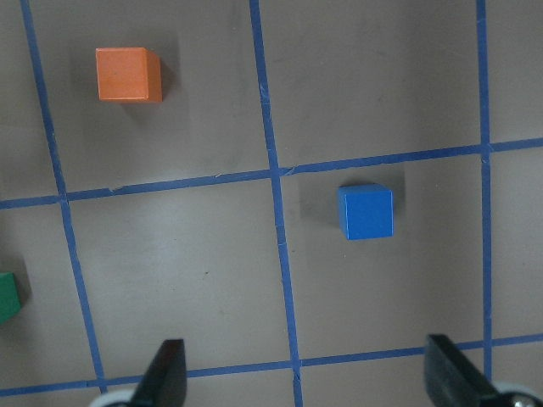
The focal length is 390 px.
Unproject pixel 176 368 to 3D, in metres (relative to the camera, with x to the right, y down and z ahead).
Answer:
(-0.034, 0.056, 0.131)

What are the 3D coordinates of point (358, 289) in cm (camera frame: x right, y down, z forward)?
(9.8, 10.6, 46.8)

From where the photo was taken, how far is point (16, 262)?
0.47 m

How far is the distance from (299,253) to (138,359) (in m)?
0.24

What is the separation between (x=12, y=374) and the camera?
0.49 meters

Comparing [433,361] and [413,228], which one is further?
[413,228]

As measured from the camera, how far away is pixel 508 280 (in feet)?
1.52

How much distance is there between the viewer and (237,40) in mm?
419

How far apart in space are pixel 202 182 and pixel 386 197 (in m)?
0.20

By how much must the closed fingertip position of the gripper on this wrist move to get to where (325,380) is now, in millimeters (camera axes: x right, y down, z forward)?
(50, 165, 330)

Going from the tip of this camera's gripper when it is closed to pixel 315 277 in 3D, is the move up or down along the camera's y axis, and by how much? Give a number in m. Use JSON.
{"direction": "down", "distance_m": 0.031}

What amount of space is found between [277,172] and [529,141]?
0.929 feet

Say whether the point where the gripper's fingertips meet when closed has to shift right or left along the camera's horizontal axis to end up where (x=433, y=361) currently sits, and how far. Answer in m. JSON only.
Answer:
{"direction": "right", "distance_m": 0.044}

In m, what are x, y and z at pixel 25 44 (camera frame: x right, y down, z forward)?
(-0.271, -0.169, 0.421)

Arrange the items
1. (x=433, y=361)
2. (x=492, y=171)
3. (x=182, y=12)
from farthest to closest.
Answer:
(x=492, y=171) > (x=182, y=12) > (x=433, y=361)

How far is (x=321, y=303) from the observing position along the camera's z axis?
1.547 feet

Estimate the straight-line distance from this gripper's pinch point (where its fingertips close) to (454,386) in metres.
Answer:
0.06

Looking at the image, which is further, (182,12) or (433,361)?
(182,12)

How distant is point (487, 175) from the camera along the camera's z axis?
1.451ft

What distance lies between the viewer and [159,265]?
46.4cm

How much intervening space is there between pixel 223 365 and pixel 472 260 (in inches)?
12.84

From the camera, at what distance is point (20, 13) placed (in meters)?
0.42

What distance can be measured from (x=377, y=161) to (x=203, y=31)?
236 mm

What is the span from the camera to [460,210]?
17.71 inches

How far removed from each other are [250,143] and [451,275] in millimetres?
283

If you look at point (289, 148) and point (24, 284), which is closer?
point (289, 148)

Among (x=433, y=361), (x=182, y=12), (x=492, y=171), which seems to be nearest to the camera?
(x=433, y=361)
